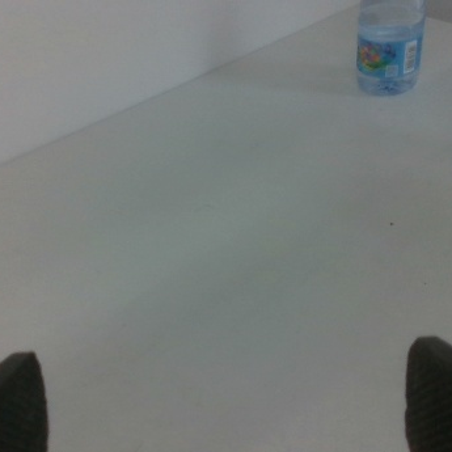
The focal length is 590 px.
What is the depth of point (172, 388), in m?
0.38
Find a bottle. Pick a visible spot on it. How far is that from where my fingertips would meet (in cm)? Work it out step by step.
Where the fingertips would meet: at (238, 380), depth ≈ 11.9 cm
Bottle: at (383, 74), depth ≈ 62.1 cm
Forward = object depth − fingertip depth = 62.1 − 11.9 = 50.2 cm
Right of the fingertips ≈ 16.7 cm
Down from the fingertips ≈ -20.0 cm
Straight-line distance = √(forward² + right² + down²) = √(50.2² + 16.7² + (-20.0)²) = 56.6 cm
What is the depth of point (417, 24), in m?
0.58
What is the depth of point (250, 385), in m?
0.38
